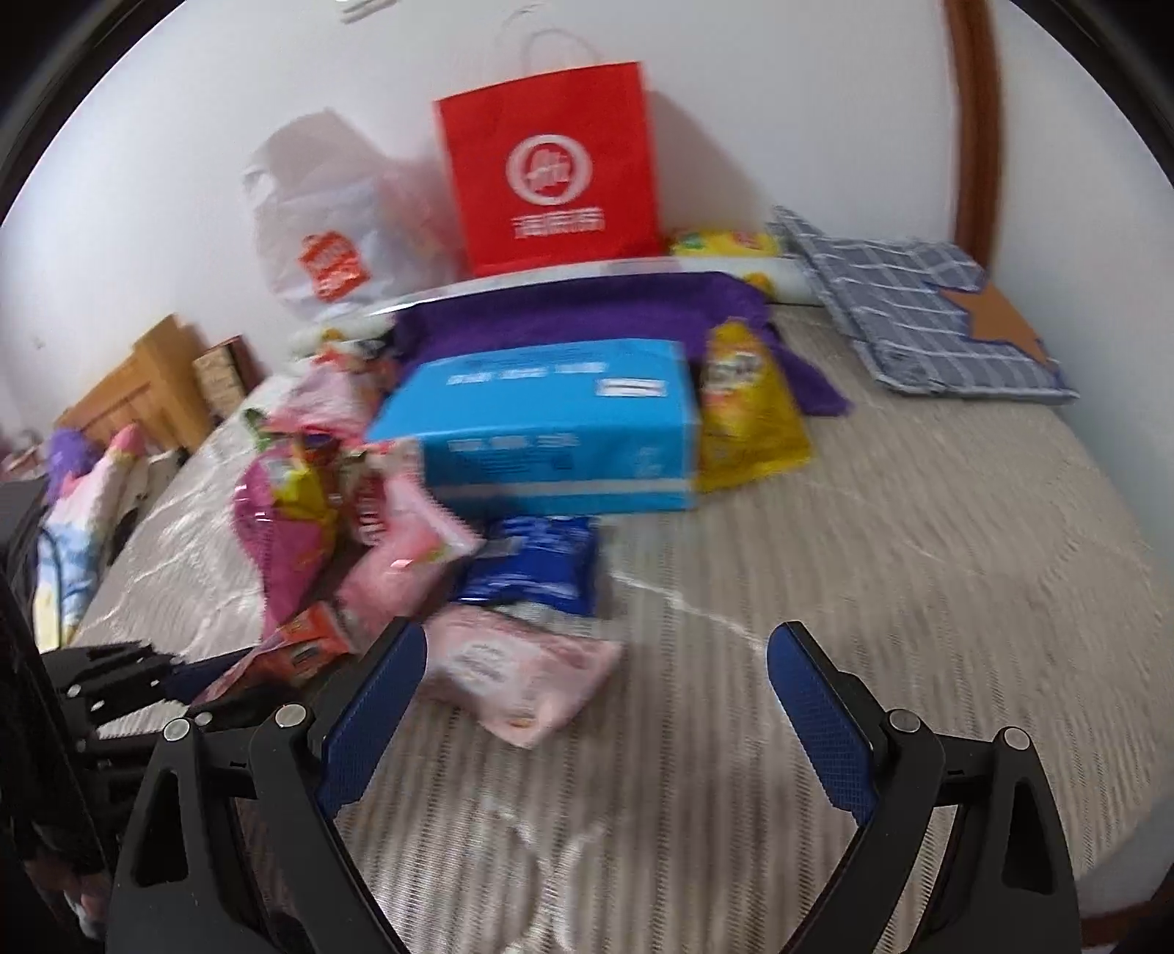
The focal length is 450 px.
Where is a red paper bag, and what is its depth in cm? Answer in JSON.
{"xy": [548, 153], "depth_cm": 37.2}
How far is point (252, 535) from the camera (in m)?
0.171
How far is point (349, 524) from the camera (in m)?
0.197
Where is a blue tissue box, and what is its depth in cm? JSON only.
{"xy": [585, 425], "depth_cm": 18.4}
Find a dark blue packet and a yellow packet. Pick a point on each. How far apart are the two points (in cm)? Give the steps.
Dark blue packet: at (532, 558), depth ≈ 18.1 cm
Yellow packet: at (752, 425), depth ≈ 20.8 cm
Gap across the image ≈ 11.7 cm
Depth gap = 20.8 - 18.1 = 2.7 cm
Total distance = √(gap across the image² + depth gap²) = √(11.7² + 2.7²) = 12.0 cm
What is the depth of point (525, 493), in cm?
21.2
